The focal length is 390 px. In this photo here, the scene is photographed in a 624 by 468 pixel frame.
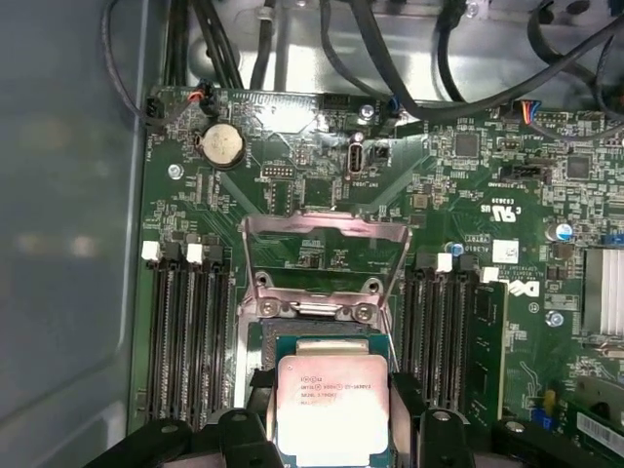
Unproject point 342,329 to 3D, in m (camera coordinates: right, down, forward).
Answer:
(0.014, 0.041, 0.177)

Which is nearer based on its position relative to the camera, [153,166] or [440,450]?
[440,450]

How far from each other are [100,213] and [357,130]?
0.13 meters

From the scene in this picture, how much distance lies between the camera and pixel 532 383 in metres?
0.20

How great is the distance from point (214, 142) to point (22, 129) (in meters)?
0.09

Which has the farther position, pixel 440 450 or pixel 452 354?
pixel 452 354

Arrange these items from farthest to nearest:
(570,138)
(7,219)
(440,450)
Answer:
(570,138)
(7,219)
(440,450)

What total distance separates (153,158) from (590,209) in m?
0.23

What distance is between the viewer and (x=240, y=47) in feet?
0.70

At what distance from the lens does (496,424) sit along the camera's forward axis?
10.2 centimetres

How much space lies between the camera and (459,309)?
0.19m

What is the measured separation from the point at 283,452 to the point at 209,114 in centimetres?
15.7

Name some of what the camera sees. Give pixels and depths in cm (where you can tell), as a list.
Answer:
- motherboard socket (322, 332)
- cpu (331, 402): 14.4 cm
- metal load plate (327, 245): 19.6 cm

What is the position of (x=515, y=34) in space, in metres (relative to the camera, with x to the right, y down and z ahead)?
(0.114, -0.114, 0.213)

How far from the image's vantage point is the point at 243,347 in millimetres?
193

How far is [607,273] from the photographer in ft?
0.60

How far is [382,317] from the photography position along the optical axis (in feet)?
0.63

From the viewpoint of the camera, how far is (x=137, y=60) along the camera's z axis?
0.19 m
